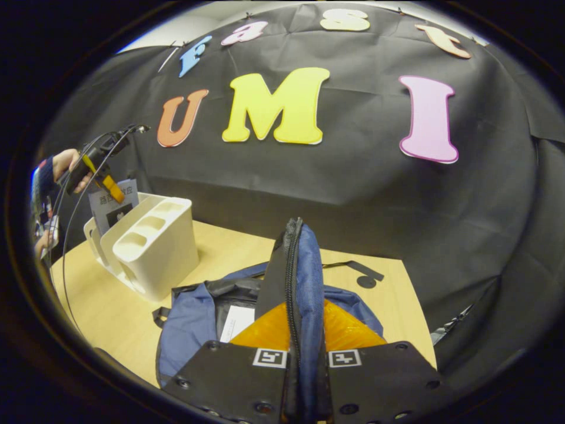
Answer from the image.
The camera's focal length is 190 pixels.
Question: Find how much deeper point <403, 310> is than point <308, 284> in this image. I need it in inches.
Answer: 7.4

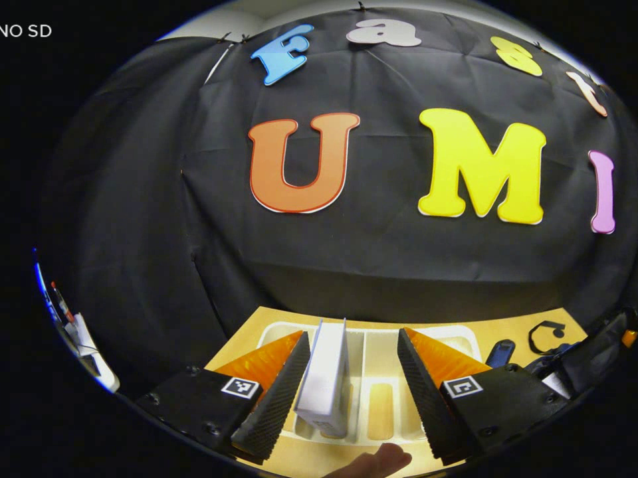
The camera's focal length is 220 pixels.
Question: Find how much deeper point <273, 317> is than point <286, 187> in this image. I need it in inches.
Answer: 3.1

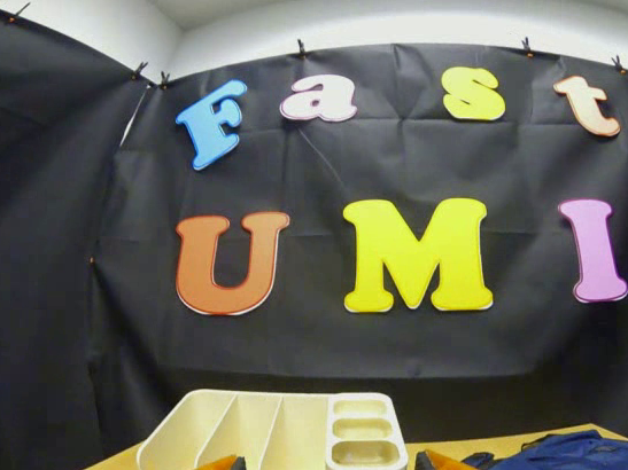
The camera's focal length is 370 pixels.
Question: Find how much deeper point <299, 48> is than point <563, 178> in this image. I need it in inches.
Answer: 16.0

